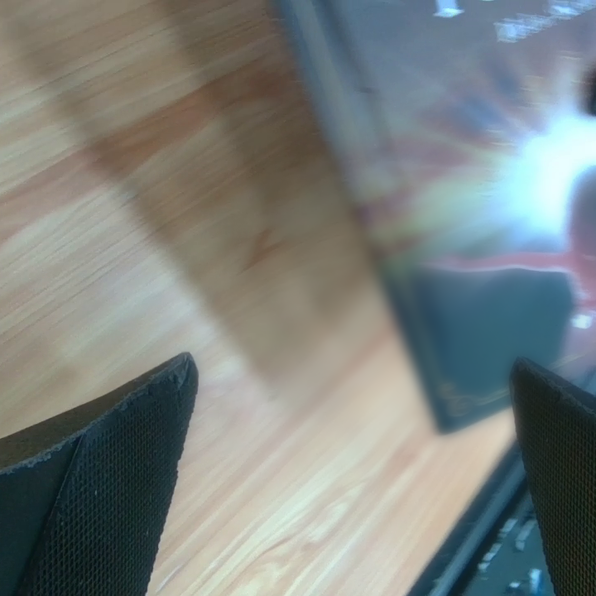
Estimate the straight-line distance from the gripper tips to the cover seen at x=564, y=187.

about 0.088 metres

